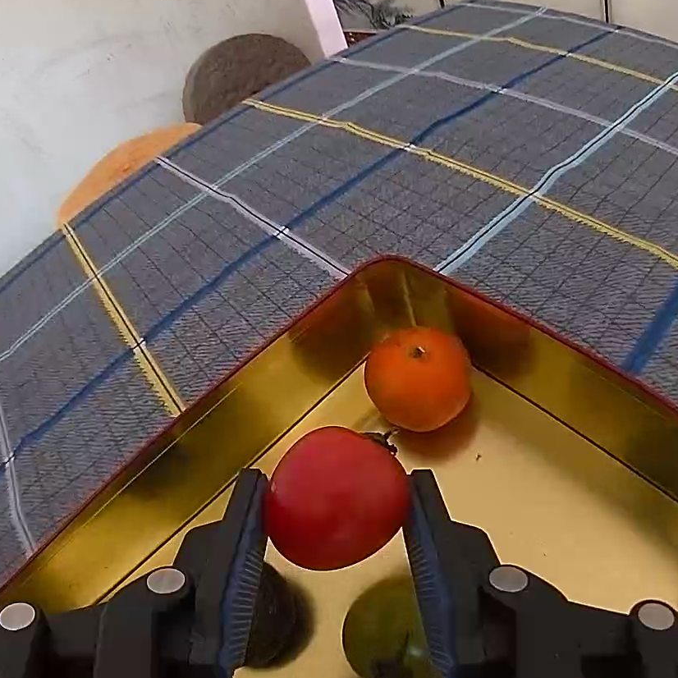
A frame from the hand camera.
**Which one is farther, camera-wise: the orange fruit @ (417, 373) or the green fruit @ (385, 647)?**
orange fruit

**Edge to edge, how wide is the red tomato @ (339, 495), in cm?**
3

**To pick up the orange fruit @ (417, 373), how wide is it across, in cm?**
4

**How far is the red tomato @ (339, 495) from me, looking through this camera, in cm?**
11

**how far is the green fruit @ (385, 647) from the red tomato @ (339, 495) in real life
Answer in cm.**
5

